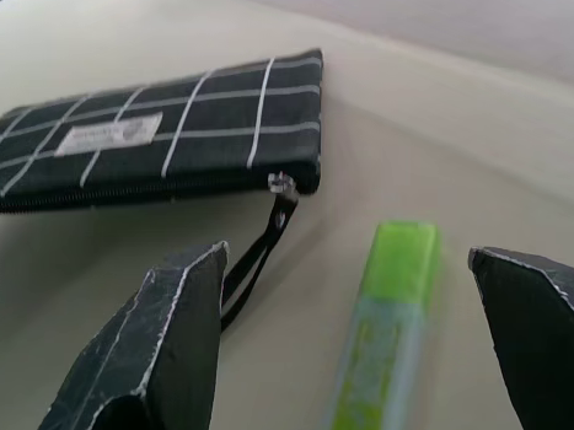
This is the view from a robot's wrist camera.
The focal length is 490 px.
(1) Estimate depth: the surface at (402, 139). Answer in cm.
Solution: roughly 20.0 centimeters
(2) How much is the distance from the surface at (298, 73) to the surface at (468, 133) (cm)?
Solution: roughly 8.4 centimeters
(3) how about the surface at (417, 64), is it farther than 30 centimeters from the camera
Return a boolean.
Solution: false
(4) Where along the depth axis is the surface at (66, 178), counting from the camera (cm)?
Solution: roughly 21.3 centimeters
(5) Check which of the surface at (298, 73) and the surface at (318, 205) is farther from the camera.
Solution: the surface at (298, 73)
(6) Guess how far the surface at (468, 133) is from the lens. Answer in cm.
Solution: roughly 18.9 centimeters
